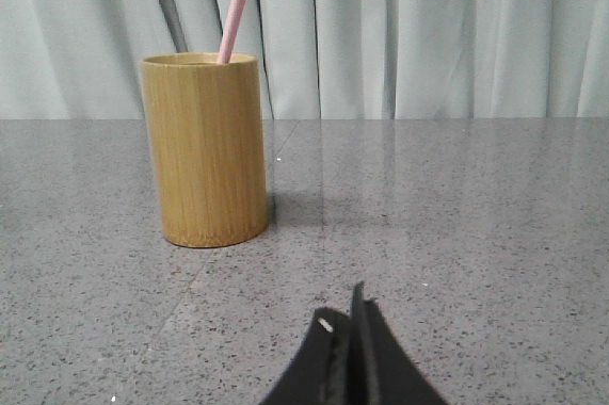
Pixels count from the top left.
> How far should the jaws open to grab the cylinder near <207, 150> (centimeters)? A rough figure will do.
I'd estimate 8 cm.
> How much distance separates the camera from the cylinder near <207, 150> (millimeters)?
Close to 355 mm.
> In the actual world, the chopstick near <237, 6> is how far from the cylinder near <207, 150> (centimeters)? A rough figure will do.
Looks like 9 cm.
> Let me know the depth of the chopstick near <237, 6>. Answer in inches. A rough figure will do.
13 in from the camera.
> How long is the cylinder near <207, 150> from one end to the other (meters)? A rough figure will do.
About 0.15 m.
